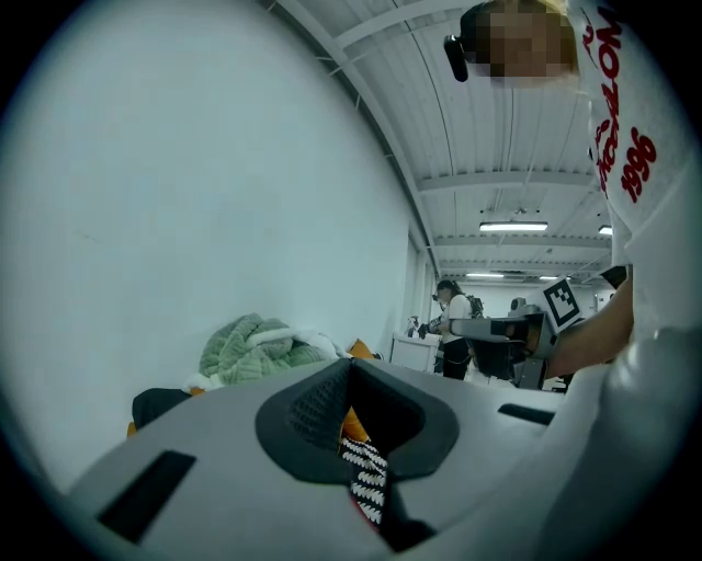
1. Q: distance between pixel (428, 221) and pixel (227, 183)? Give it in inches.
120.1in
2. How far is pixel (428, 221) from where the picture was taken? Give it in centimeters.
278.3cm
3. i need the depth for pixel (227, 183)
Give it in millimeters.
456mm
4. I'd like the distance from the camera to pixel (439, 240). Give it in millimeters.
3611mm
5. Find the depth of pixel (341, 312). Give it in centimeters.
104.2cm
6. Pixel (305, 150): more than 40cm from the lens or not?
Yes
